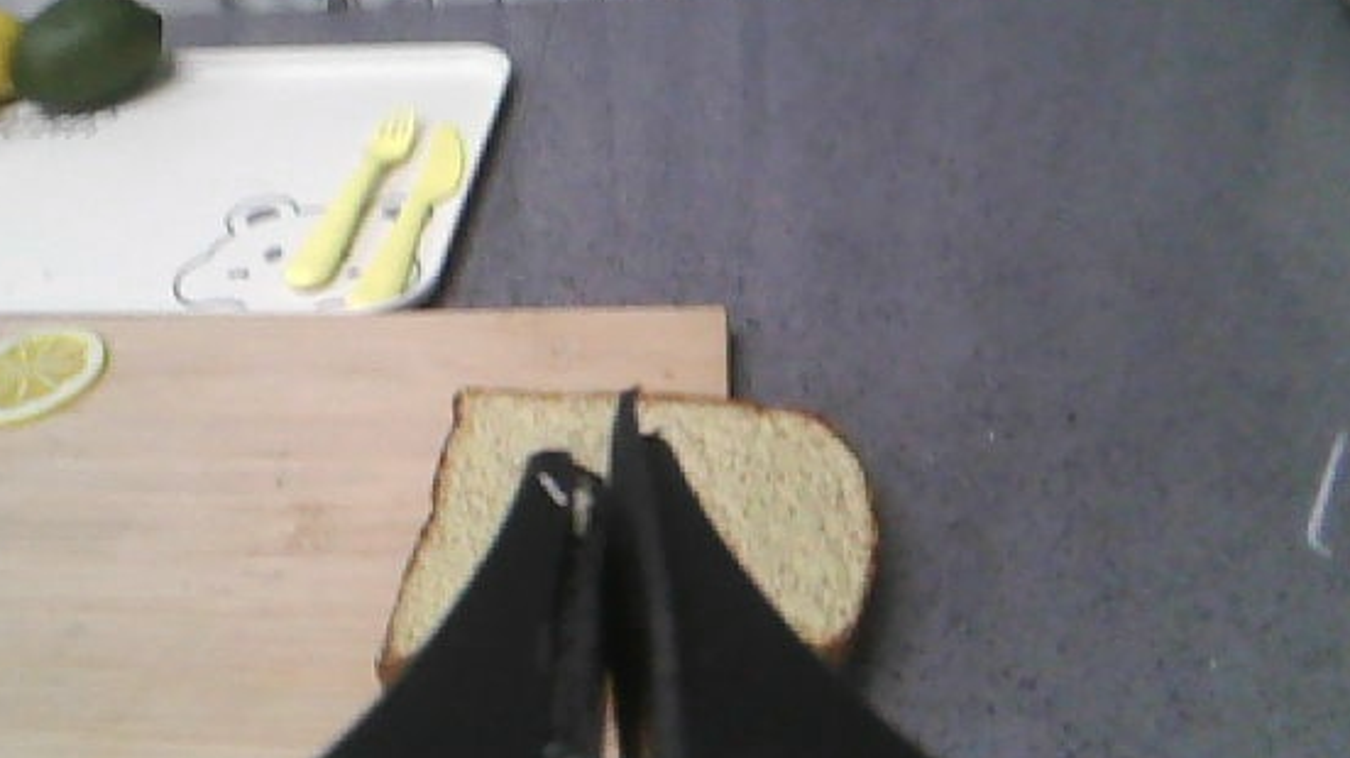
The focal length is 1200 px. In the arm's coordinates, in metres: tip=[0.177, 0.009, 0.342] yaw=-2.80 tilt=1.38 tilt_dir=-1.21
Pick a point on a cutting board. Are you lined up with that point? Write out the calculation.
Cutting board: at (106, 610)
Going straight down, the gripper lands: below the picture
Error right in the picture ≈ -0.178 m
Error up in the picture ≈ 0.179 m
Picture right, in the arm's axes = (cos(yaw), sin(yaw)) = (cos(-2.80), sin(-2.80)) = (-0.942, -0.335)
Picture up, in the arm's axes = (-sin(yaw), cos(yaw)) = (0.335, -0.942)
Move = error right × picture right + error up × picture up = -0.178 × (-0.942, -0.335) + 0.179 × (0.335, -0.942) = (0.228, -0.109) m
New position = tip + move = (0.177, 0.009) + (0.228, -0.109) = (0.405, -0.100) m
Length of the move = √(0.228² + (-0.109)²) = 0.253 m
Lined up (within 0.02 m)? 0.253 ≥ 0.02, so no
